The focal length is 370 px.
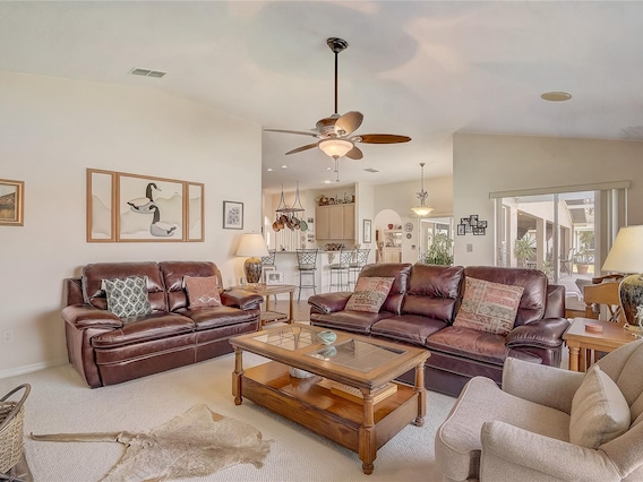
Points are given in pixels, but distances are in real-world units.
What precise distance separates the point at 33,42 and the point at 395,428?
4.14 metres

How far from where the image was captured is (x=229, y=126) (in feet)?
17.4

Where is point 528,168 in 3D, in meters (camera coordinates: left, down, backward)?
(-2.80, -0.99, -4.90)

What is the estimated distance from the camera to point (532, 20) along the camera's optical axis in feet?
7.10

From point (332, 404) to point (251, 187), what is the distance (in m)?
3.93

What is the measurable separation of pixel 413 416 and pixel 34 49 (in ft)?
14.1

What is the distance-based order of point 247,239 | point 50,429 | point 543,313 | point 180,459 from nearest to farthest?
point 180,459, point 50,429, point 543,313, point 247,239

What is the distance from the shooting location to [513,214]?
5369 mm

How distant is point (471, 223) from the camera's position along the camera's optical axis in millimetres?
5454

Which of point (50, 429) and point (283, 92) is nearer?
point (50, 429)

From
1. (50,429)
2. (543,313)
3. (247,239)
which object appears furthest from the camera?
(247,239)

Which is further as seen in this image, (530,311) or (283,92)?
(283,92)

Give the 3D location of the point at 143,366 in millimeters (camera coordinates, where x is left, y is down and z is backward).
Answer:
(1613, 1134, -3413)

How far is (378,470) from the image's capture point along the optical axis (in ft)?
6.72

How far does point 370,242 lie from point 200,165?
581 cm

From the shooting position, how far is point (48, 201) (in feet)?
12.6

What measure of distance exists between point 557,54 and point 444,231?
27.0ft

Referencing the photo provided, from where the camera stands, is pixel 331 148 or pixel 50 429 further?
pixel 331 148

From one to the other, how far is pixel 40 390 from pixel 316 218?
27.2ft

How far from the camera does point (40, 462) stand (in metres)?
2.18

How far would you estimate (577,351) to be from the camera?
2436 mm

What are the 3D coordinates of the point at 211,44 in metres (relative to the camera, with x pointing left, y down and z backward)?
(0.97, -1.73, -3.30)

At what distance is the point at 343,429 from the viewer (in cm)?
216
